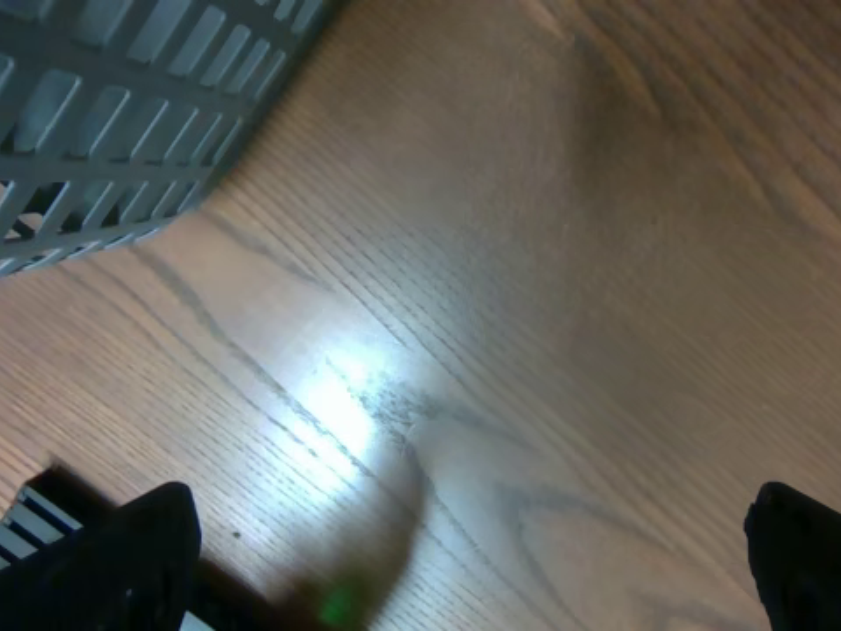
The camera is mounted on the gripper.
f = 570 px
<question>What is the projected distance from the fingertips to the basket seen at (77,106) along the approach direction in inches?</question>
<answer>approximately 4.1 in</answer>
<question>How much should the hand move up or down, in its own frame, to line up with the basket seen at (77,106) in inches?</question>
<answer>2.2 in up</answer>
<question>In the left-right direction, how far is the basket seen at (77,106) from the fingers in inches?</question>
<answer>4.4 in to the left</answer>
